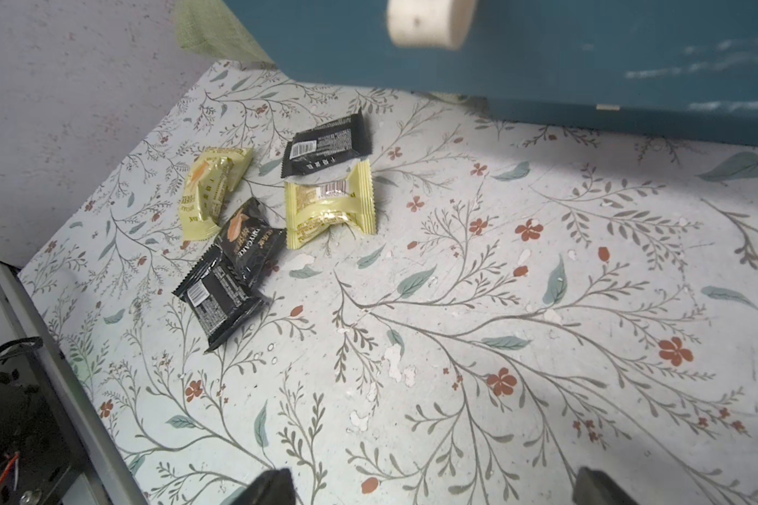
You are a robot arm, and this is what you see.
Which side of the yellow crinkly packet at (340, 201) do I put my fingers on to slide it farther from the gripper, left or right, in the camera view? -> right
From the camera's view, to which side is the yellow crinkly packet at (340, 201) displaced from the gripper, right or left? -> left
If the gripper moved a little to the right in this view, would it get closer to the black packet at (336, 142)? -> no
